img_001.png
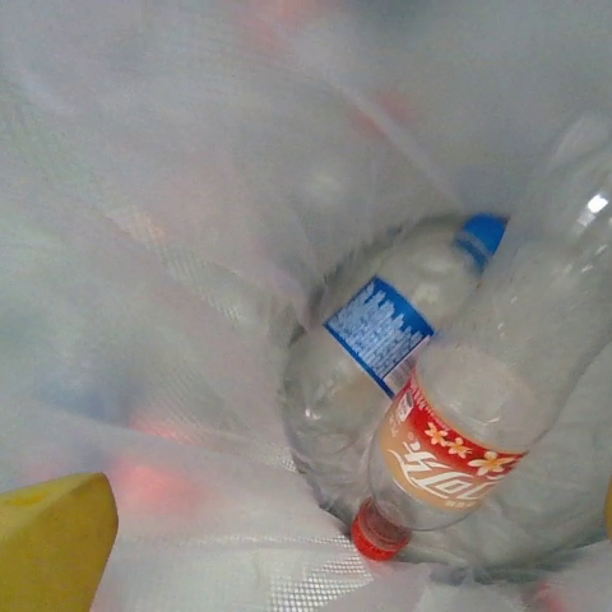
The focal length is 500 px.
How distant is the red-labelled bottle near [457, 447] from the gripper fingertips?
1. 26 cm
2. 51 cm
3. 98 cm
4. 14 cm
4. 14 cm
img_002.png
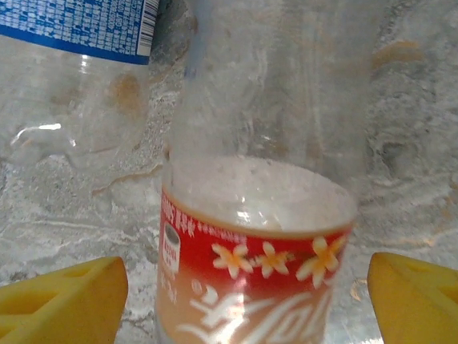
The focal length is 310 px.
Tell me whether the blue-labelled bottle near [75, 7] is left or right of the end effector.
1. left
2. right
1. left
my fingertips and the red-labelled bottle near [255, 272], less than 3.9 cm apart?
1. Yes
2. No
1. Yes
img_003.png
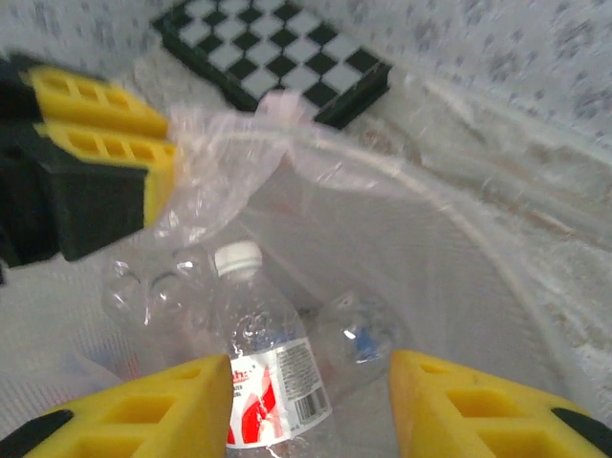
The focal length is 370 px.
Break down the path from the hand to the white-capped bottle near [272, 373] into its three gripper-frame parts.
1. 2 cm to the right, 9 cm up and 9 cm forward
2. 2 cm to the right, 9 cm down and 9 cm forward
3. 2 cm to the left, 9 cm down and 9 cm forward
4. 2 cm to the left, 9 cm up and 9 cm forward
3. 2 cm to the left, 9 cm down and 9 cm forward
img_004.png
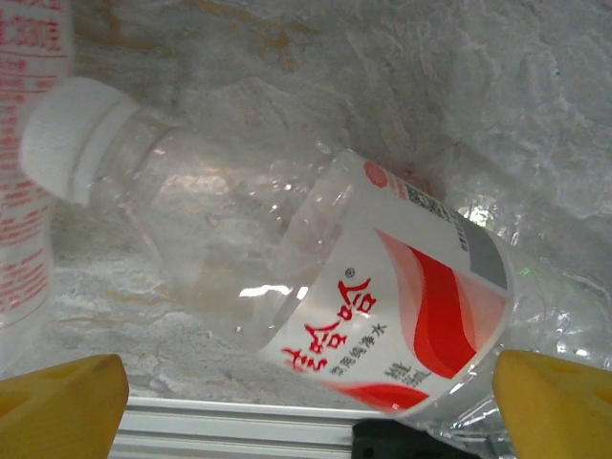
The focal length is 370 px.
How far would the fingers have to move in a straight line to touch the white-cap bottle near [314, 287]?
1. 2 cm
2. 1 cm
1. 2 cm
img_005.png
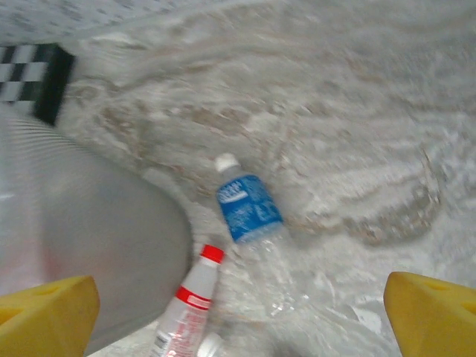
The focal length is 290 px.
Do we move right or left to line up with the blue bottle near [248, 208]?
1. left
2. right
2. right
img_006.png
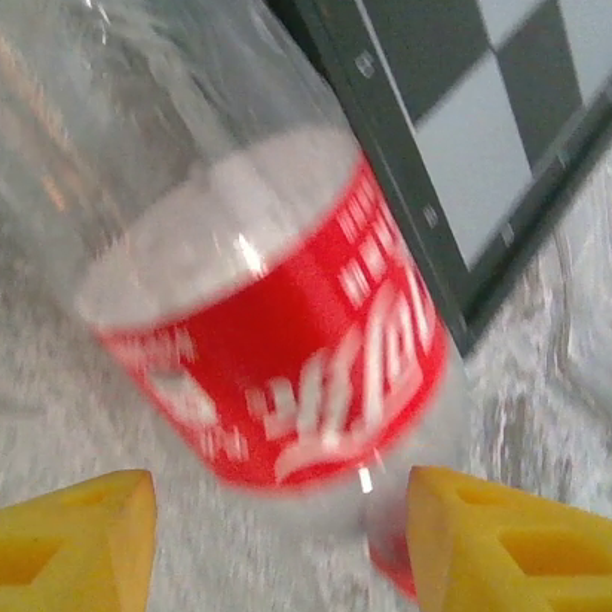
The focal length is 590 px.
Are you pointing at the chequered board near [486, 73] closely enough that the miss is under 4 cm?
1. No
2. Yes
1. No
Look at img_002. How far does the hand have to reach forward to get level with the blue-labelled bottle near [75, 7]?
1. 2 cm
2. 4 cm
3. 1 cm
2. 4 cm
